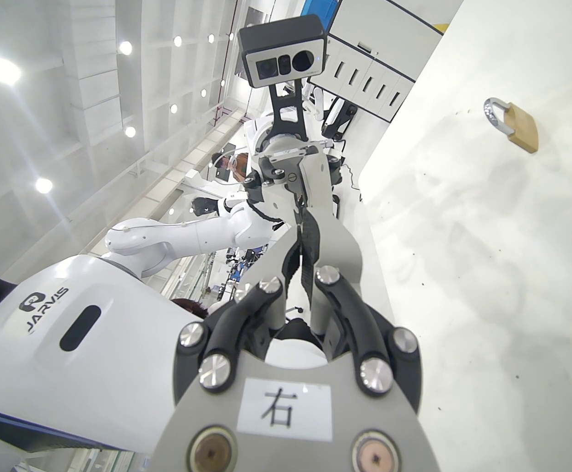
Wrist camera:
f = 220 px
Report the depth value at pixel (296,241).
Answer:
0.112 meters.
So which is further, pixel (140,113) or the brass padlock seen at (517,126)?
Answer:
Pixel (140,113).
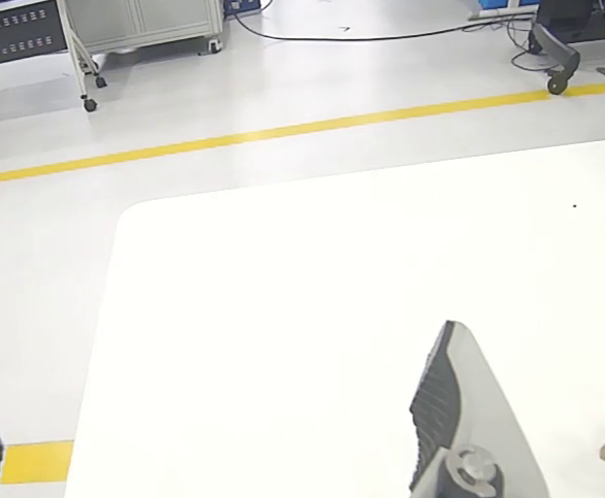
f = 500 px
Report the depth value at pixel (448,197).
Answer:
0.494 meters.
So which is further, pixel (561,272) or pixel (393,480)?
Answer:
Pixel (561,272).
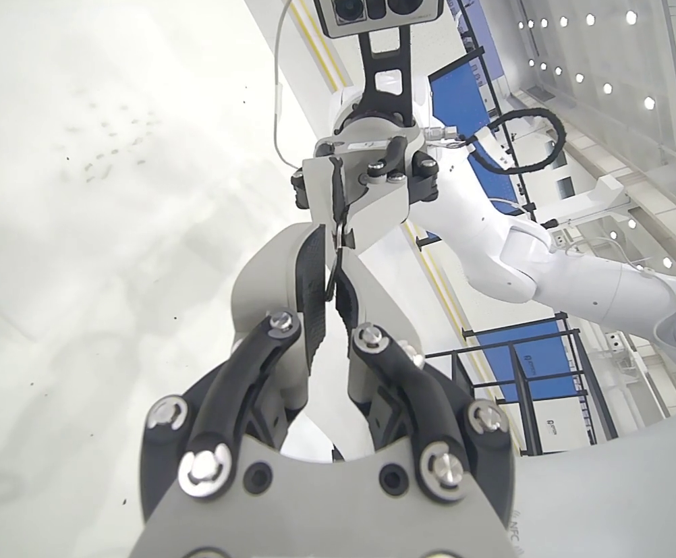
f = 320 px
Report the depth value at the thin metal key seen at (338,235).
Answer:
0.142 meters.
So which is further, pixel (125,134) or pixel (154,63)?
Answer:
Pixel (154,63).
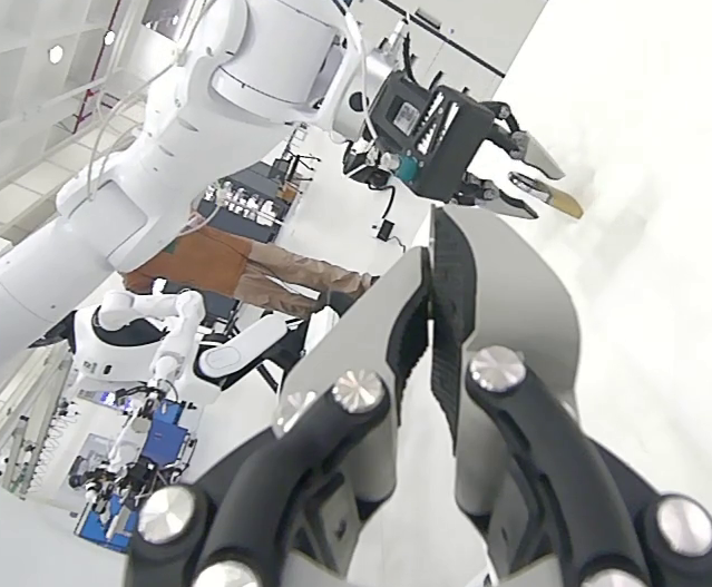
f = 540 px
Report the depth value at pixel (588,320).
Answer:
0.364 meters.
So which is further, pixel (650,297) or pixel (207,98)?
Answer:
Pixel (207,98).
